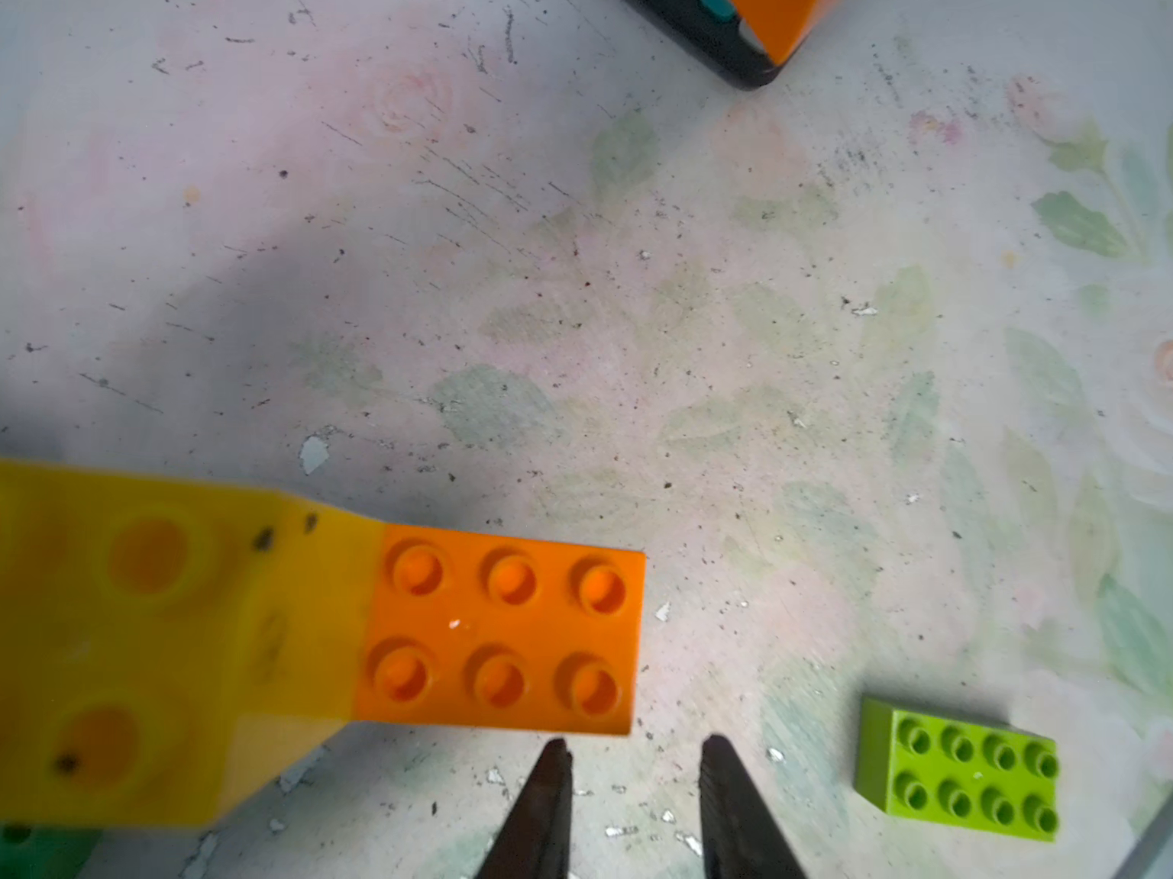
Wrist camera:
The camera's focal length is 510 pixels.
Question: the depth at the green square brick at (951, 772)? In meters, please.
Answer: Around 0.173 m.

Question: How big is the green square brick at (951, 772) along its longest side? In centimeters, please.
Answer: It's about 6.6 cm long.

